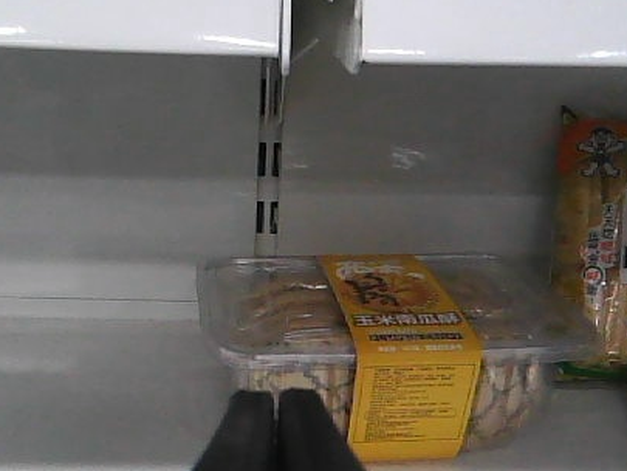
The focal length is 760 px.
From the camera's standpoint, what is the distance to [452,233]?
2.136ft

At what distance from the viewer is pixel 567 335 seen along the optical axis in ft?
1.545

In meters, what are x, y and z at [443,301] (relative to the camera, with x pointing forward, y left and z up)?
(0.490, -0.082, -0.042)

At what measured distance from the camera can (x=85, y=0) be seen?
23.0 centimetres

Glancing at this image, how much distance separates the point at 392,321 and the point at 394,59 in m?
0.268

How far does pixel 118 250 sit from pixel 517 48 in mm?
481

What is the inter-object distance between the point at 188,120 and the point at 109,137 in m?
0.064

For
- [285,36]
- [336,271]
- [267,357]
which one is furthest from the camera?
[336,271]

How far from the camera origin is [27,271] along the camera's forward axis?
2.101 feet

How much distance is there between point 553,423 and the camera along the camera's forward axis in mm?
532

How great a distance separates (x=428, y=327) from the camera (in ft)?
1.493

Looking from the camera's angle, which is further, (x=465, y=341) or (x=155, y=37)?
(x=465, y=341)

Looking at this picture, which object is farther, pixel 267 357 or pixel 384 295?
pixel 384 295

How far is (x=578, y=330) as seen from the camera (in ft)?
1.563

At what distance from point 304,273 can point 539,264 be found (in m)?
0.226

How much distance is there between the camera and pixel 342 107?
608 millimetres

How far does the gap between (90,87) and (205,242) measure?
0.505 ft

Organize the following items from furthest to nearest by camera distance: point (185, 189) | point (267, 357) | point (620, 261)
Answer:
point (185, 189) → point (620, 261) → point (267, 357)

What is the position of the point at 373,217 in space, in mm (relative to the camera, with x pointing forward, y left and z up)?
(642, -50, 15)

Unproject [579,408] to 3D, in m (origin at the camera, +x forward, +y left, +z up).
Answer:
(0.554, -0.188, -0.122)

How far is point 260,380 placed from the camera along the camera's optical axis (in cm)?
44.5

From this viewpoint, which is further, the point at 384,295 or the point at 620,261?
the point at 620,261

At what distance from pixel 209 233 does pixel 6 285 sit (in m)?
0.179
